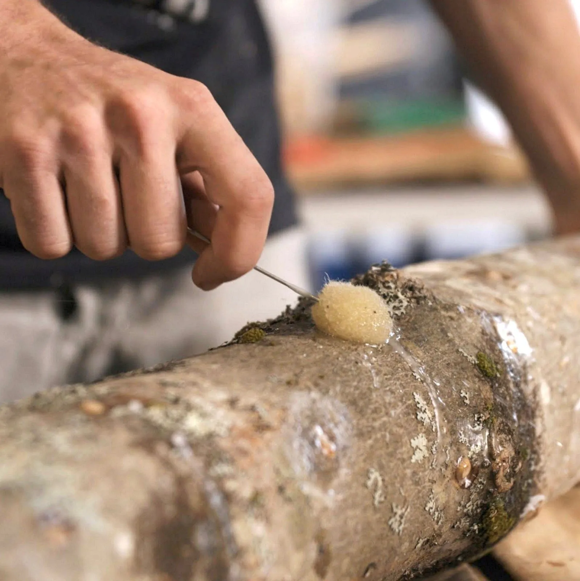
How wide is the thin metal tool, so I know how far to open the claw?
2 millimeters.

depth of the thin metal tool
398 millimeters.

